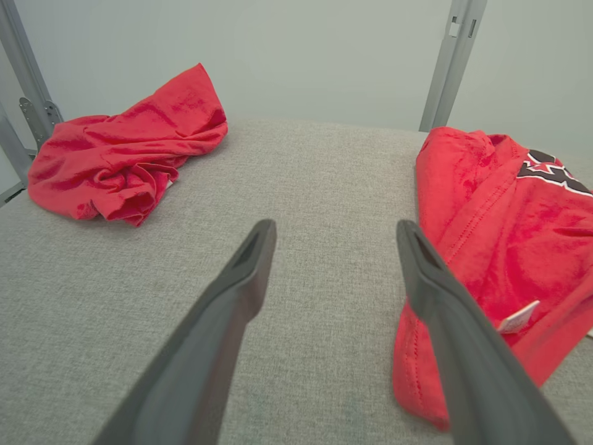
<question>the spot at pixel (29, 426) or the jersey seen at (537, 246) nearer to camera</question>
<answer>The spot at pixel (29, 426).</answer>
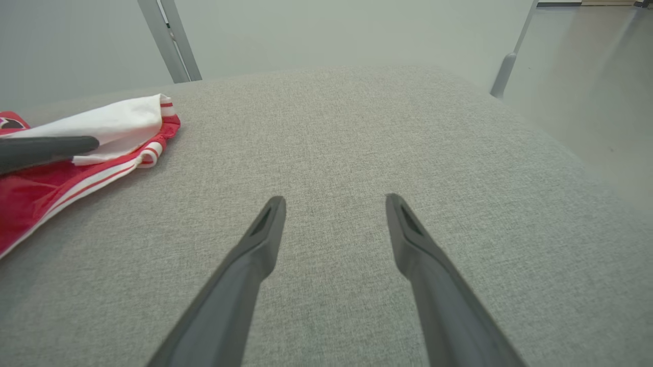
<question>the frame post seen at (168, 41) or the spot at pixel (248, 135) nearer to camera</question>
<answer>The spot at pixel (248, 135).</answer>
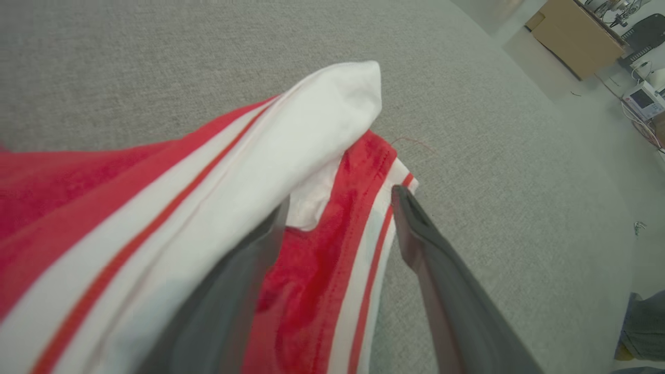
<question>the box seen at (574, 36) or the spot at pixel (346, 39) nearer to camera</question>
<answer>The spot at pixel (346, 39).</answer>
